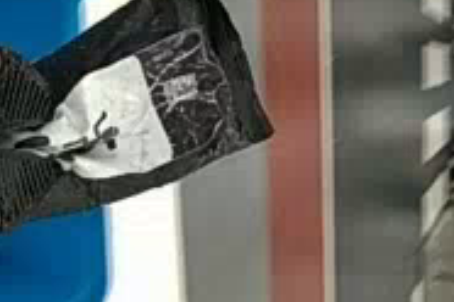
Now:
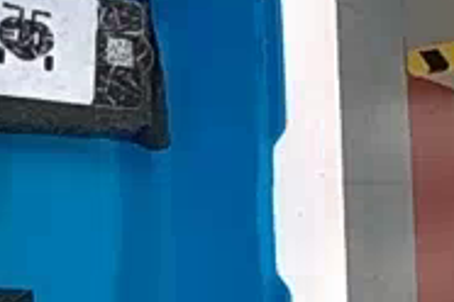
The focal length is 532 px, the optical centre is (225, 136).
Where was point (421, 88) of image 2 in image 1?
out of view
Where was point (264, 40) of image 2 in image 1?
out of view
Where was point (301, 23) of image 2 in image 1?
out of view
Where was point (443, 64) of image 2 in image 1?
out of view
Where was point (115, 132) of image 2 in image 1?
out of view
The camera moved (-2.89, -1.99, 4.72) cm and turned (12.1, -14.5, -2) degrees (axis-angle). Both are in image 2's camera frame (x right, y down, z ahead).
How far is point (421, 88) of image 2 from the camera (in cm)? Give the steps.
Match in image 1: out of view, so can't triangulate
Depth ≈ 248.5 cm
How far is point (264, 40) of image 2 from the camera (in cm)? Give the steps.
Match in image 1: out of view, so can't triangulate
Depth ≈ 30.7 cm
